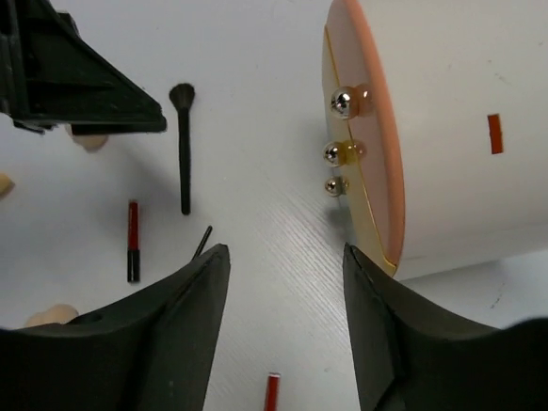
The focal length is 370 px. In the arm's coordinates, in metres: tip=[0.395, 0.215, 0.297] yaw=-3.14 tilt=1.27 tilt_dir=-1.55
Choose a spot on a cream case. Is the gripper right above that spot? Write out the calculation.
Cream case: at (463, 85)
Where the gripper would land: (307, 322)
Gap right in the image: about 0.096 m
Gap up in the image: about 0.107 m
Image right, in the arm's axes = (cos(yaw), sin(yaw)) = (cos(-3.14), sin(-3.14)) = (-1.000, -0.002)
Image up, in the arm's axes = (-sin(yaw), cos(yaw)) = (0.002, -1.000)
Move = gap right * image right + gap up * image up = 0.096 * (-1.000, -0.002) + 0.107 * (0.002, -1.000) = (-0.096, -0.107) m
Target = tip + move = (0.395, 0.215) + (-0.096, -0.107) = (0.299, 0.108) m
Distance to move = sqrt((-0.096)^2 + (-0.107)^2) = 0.144 m
Lined up (within 0.02 m)? 0.144 >= 0.02, so no
